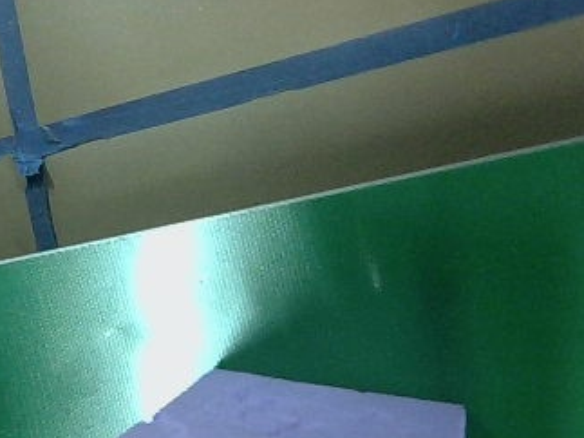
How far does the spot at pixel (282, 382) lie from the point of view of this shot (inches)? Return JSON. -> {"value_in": 8}
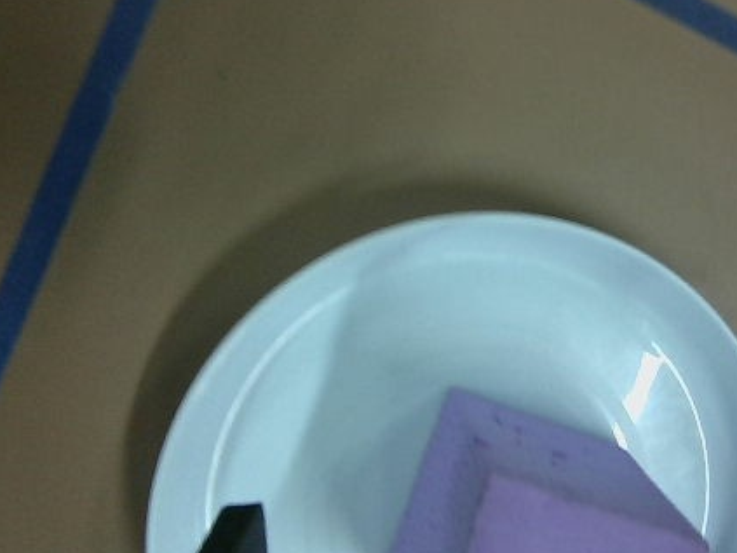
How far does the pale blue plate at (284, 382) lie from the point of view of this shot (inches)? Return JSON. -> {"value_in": 9}
